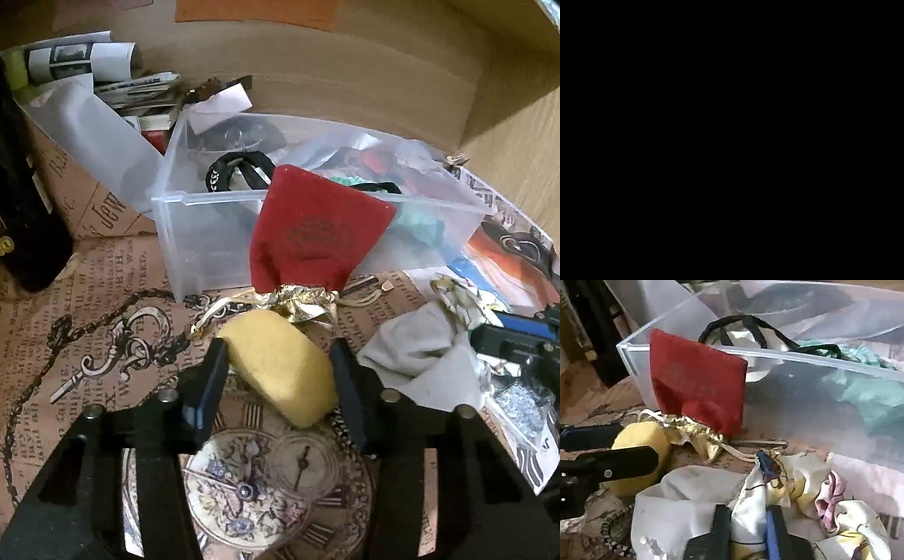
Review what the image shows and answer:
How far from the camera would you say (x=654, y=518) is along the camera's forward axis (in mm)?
132

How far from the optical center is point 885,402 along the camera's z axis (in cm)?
12.5

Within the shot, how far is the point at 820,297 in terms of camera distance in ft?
0.831

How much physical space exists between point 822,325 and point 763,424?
6.32 inches

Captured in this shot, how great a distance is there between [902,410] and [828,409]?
0.041m

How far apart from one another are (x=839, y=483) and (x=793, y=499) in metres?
0.022

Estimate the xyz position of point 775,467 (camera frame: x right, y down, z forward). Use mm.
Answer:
(19, 20, 121)

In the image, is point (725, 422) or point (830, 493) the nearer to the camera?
point (830, 493)

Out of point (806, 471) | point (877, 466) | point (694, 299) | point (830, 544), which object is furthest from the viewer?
point (694, 299)

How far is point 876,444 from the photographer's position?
0.479 ft

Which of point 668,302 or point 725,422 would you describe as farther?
point 668,302

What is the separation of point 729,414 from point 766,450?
0.117ft

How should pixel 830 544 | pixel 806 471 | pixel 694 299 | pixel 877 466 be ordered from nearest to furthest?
pixel 830 544, pixel 806 471, pixel 877 466, pixel 694 299

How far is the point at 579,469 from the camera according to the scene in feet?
0.450

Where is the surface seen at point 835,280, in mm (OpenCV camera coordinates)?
(130, -184, 320)

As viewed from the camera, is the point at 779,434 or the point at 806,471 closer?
the point at 806,471

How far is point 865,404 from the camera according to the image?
0.133m

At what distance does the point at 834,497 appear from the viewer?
0.368ft

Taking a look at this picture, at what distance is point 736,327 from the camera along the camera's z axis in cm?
25.7

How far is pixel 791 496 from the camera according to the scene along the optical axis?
11.8 cm

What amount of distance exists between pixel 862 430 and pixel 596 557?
175 mm

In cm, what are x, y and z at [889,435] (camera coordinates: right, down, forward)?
(8.4, 0.7, 13.6)

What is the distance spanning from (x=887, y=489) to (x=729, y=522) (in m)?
0.097
